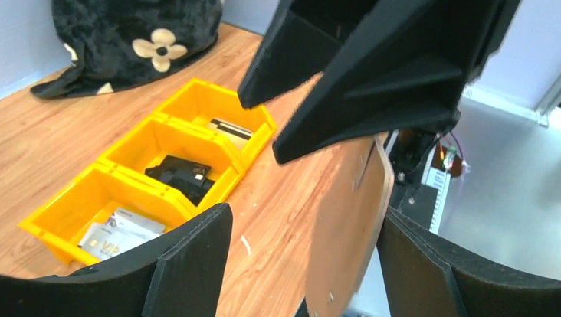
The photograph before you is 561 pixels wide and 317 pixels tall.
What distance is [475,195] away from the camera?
569mm

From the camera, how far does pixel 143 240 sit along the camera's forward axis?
473 mm

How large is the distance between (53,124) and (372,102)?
688 millimetres

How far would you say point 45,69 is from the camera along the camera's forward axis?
752 mm

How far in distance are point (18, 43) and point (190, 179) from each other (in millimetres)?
480

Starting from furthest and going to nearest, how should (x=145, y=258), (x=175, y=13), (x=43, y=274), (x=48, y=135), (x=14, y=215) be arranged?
(x=175, y=13), (x=48, y=135), (x=14, y=215), (x=43, y=274), (x=145, y=258)

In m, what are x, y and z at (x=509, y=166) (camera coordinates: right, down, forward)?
(0.453, 0.016, 0.622)

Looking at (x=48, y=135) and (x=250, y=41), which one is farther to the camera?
(x=250, y=41)

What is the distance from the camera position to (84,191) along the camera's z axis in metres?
0.473

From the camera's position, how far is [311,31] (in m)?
0.148

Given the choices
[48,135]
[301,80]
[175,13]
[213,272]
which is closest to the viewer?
[213,272]

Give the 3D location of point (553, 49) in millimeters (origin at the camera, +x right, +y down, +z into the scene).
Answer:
(575, -230, 660)

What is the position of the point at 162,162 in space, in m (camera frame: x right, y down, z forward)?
(-0.199, 0.008, 0.574)

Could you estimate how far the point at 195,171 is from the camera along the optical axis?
561 millimetres

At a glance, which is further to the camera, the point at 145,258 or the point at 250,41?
the point at 250,41

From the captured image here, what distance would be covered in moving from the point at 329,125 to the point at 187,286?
0.078 meters

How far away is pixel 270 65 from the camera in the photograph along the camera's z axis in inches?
5.91

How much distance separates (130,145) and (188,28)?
31.9cm

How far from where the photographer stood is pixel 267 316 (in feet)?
1.380

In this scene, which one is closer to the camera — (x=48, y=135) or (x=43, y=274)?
(x=43, y=274)

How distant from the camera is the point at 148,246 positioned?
94 millimetres

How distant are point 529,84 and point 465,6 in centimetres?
80.8

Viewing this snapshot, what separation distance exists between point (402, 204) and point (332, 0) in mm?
467
